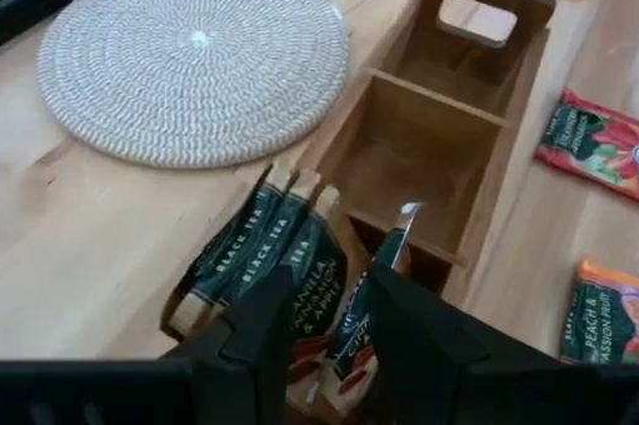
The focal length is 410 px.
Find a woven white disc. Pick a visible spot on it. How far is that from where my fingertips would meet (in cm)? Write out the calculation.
Where the fingertips would meet: at (334, 284), depth ≈ 11.0 cm
Woven white disc: at (191, 71), depth ≈ 24.7 cm
Forward = object depth − fingertip depth = 24.7 − 11.0 = 13.7 cm
Right of the fingertips ≈ -7.4 cm
Down from the fingertips ≈ -10.6 cm
Total distance = √(forward² + right² + down²) = √(13.7² + (-7.4)² + (-10.6)²) = 18.8 cm
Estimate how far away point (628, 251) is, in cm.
20.5
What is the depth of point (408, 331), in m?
0.08
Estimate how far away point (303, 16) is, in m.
0.28
